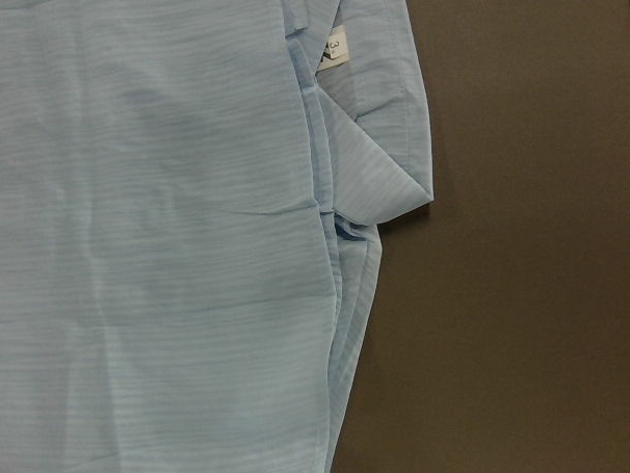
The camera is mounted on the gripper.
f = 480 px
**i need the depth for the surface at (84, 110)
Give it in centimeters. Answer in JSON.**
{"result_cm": 33.5}

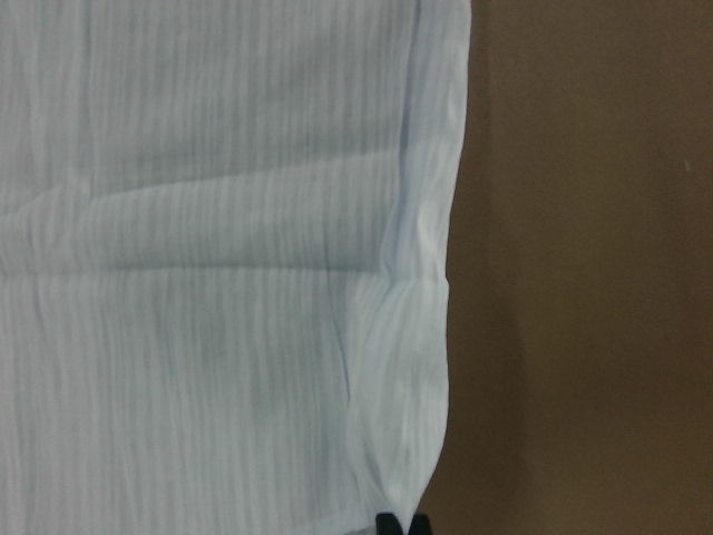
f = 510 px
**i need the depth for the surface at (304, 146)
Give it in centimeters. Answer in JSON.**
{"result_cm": 17.8}

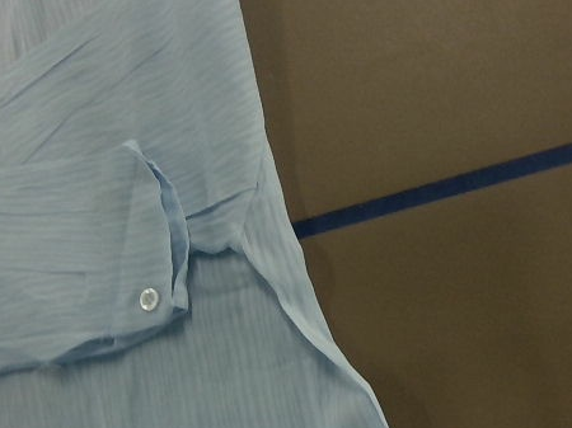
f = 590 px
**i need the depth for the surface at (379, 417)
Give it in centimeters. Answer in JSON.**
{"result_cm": 29.3}

